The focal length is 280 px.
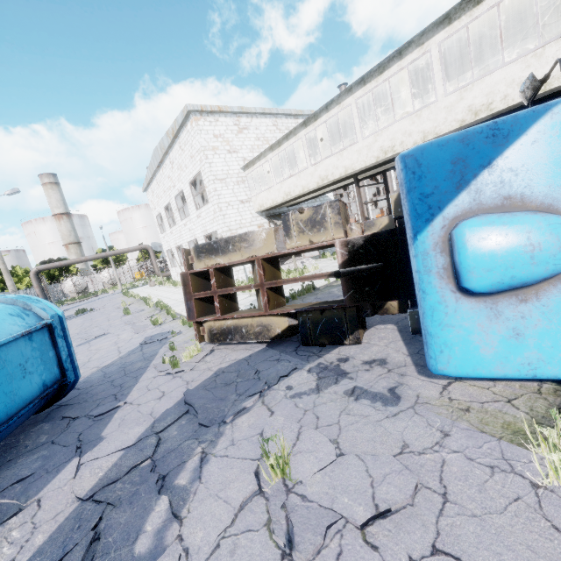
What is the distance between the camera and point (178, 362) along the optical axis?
702cm

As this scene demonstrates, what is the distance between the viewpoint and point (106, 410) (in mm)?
5609

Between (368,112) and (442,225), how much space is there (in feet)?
46.3

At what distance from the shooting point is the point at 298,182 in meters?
15.0

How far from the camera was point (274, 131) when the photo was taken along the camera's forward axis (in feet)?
66.7

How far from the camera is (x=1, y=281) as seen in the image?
4425 centimetres

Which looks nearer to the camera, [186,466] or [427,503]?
[427,503]

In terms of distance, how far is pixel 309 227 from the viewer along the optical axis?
6246 mm

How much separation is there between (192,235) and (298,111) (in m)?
12.7

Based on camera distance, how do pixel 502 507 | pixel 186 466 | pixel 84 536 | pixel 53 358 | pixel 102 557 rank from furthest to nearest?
pixel 53 358, pixel 186 466, pixel 84 536, pixel 102 557, pixel 502 507

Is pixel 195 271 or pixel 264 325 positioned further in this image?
pixel 195 271

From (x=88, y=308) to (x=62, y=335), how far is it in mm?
26196

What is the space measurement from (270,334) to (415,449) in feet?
14.0

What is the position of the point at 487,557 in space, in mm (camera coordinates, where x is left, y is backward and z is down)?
(-1536, -2078, 2055)

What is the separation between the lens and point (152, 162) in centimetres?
2573

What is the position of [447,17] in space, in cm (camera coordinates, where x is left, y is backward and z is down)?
(-479, -804, -752)

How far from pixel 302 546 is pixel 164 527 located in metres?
1.53

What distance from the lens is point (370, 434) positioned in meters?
3.50

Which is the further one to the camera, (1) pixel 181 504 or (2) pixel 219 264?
(2) pixel 219 264

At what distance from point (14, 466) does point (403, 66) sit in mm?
14048

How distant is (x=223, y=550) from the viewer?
2574 mm

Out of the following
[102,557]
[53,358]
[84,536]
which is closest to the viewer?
[102,557]

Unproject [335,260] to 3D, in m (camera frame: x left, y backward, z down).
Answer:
(-3.76, -19.27, -1.35)
